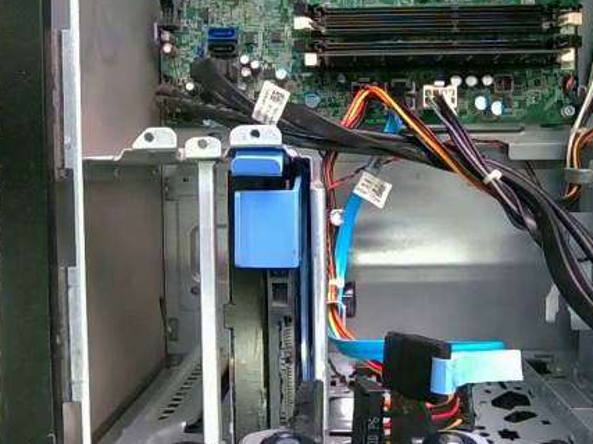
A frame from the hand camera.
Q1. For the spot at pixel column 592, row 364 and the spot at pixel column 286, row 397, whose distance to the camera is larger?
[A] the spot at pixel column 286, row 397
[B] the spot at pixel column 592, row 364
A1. B

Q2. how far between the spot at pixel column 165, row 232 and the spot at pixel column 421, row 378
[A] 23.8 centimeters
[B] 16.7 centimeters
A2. A

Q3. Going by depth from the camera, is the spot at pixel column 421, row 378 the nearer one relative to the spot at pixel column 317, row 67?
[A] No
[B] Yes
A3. B

